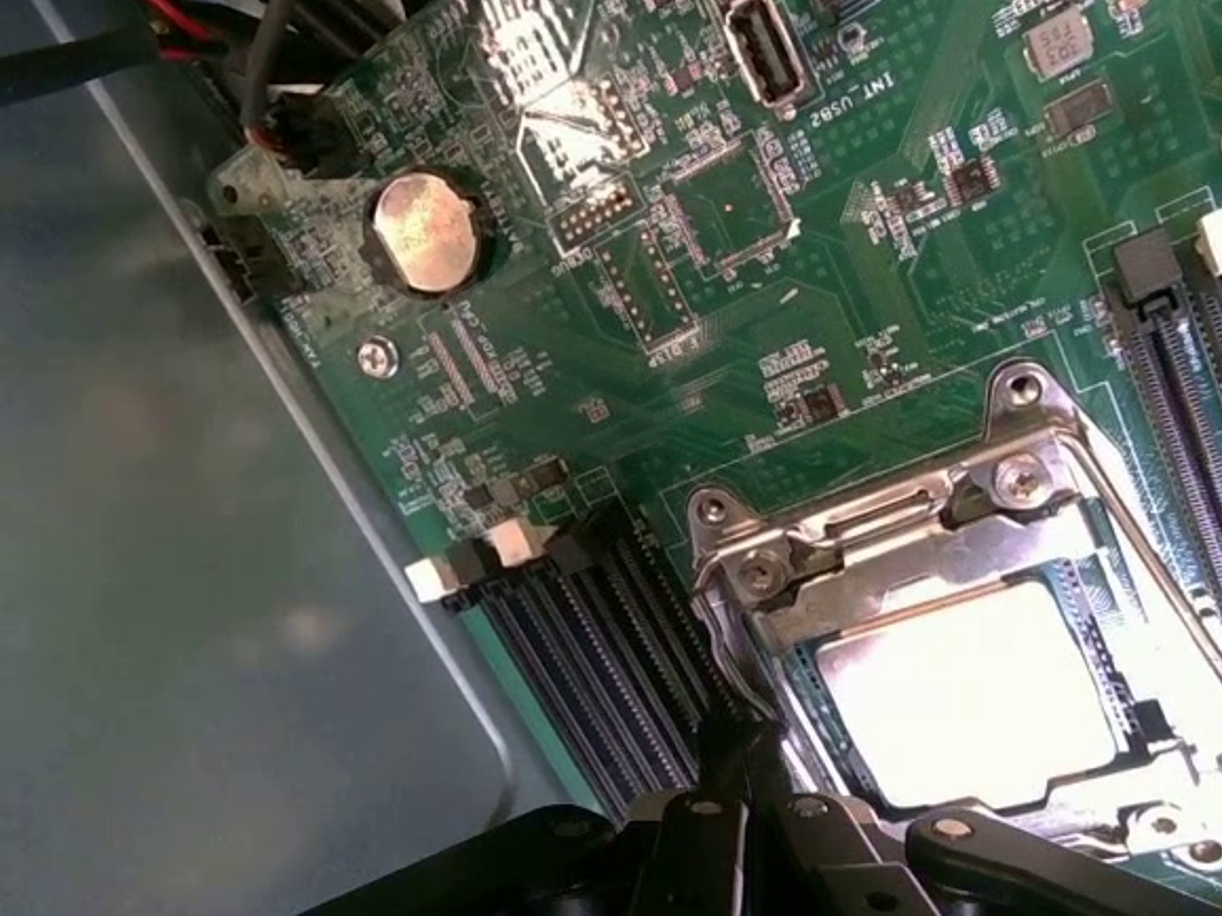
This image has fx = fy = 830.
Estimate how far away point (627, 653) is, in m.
0.166
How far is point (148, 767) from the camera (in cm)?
11.6
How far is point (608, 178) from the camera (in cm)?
13.7
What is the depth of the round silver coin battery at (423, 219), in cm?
13.9
